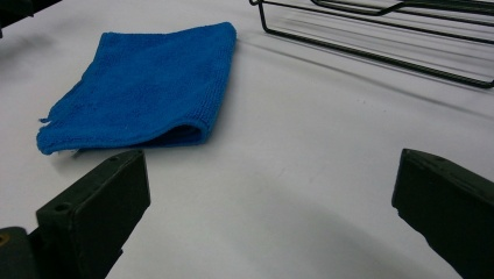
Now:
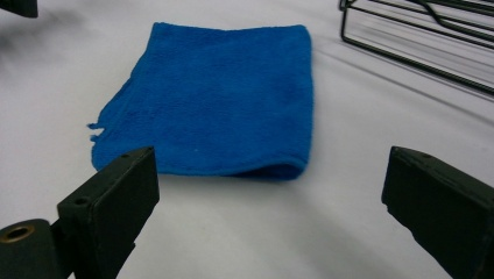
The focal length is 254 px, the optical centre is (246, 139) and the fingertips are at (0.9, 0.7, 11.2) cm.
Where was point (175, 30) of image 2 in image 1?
[121, 38]
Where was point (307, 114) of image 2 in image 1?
[214, 88]
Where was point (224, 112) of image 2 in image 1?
[154, 97]
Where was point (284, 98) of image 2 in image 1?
[203, 79]
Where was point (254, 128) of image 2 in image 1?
[175, 105]
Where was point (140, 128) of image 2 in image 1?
[83, 117]
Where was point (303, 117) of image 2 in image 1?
[211, 90]
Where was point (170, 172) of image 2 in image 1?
[99, 145]
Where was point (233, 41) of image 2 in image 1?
[170, 41]
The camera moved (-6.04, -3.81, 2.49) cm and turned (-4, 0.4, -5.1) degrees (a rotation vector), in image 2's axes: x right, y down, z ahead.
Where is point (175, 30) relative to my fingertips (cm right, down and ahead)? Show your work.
Same point in image 1: (121, 38)
Lens distortion: small
Corrected for the turn = (121, 38) rotated by (4, -0.4, 5.1) degrees = (125, 5)
Disparity in x = 125 - 175 = -50 px
Pixels from centre = 125 - 246 = -121 px
Depth = (focal length × move right - pixels from centre × move ahead) / disparity = (254 × (-6.04) - (-121) × 2.49) / (-50) = (-1534.16 - (-301.29)) / (-50) = -1232.87 / (-50) = 24.7 cm
Right of the camera = (x - centre x) × depth / focal length = (175 - 246) × 24.7 / 254 = -6.9 cm
Down from the camera = (y - centre y) × depth / focal length = (30 - 139) × 24.7 / 254 = -10.6 cm
From the fingertips = (right, down, depth) - fingertips = (-6.9, -10.6, 24.7) - (0.9, 0.7, 11.2) = (-7.8, -11.3, 13.5) cm
Between the fingers? no
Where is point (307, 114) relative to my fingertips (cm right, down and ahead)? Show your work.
Same point in image 1: (214, 88)
Lens distortion: small
Corrected for the turn = (214, 88) rotated by (4, -0.4, 5.1) degrees = (217, 66)
Disparity in x = 217 - 307 = -90 px
Pixels from centre = 217 - 246 = -29 px
Depth = (focal length × move right - pixels from centre × move ahead) / disparity = (254 × (-6.04) - (-29) × 2.49) / (-90) = (-1534.16 - (-72.21)) / (-90) = -1461.95 / (-90) = 16.2 cm
Right of the camera = (x - centre x) × depth / focal length = (307 - 246) × 16.2 / 254 = 3.9 cm
Down from the camera = (y - centre y) × depth / focal length = (114 - 139) × 16.2 / 254 = -1.6 cm
From the fingertips = (right, down, depth) - fingertips = (3.9, -1.6, 16.2) - (0.9, 0.7, 11.2) = (3.0, -2.3, 5.0) cm
Between the fingers? no
